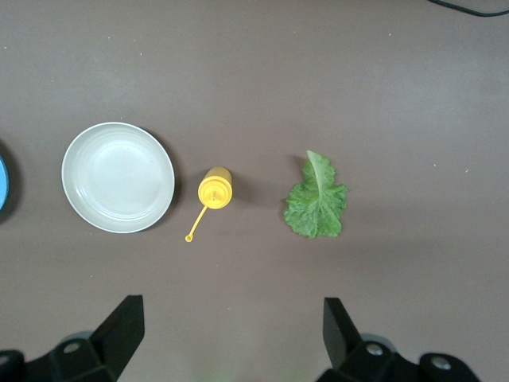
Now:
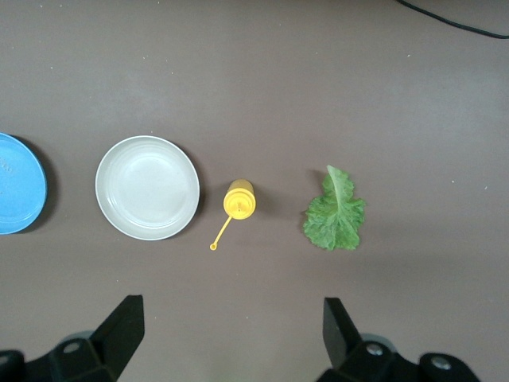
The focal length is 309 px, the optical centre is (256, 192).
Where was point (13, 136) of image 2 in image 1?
out of view
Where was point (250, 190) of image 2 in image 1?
[227, 178]
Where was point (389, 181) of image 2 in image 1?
[371, 165]
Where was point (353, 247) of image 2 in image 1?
[335, 234]
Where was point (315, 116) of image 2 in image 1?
[294, 99]
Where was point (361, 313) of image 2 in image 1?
[344, 300]
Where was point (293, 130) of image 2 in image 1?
[272, 115]
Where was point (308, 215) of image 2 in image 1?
[289, 202]
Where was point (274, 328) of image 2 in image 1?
[257, 318]
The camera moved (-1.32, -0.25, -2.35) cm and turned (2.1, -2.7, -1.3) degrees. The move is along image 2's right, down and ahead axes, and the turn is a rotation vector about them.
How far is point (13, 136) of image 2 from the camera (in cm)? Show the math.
In image 1: out of view, so can't triangulate
Depth by eye ~ 59.3 cm
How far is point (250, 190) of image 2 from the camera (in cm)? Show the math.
In image 1: (227, 178)
Lens distortion: small
Without the rotation = (227, 178) rotated by (-2.1, 2.7, 1.3) degrees = (242, 189)
Shift in x = 242 - 250 = -8 px, too small to triangulate
Depth by eye ~ 49.4 cm
